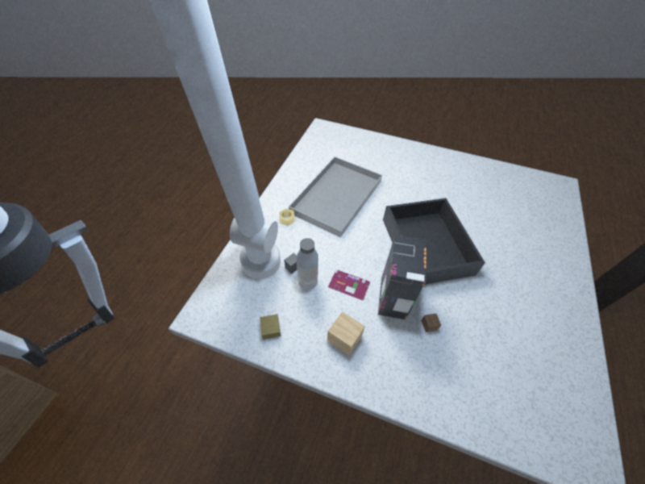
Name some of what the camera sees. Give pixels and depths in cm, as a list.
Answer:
- bolt (69, 337): 31.6 cm
- card (349, 285): 74.7 cm
- block (291, 263): 73.8 cm

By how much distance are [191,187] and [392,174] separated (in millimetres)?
1600

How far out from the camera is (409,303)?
2.104 ft

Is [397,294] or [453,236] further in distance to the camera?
[453,236]

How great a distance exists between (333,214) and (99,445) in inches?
51.48

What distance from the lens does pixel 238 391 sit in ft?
4.610

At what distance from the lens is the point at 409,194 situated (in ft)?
3.063

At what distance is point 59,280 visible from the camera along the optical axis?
1.715 meters

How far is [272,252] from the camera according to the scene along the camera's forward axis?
75.6 centimetres

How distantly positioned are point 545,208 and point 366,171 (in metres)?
0.506

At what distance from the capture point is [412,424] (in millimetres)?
578

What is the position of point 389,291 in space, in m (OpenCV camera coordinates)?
(0.126, 0.094, 0.621)

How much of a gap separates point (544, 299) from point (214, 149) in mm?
753

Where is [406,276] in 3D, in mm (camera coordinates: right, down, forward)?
(148, 60, 577)

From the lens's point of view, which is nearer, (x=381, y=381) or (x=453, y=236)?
(x=381, y=381)

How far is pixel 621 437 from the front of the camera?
1.332 metres

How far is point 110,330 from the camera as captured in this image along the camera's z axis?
5.109 ft
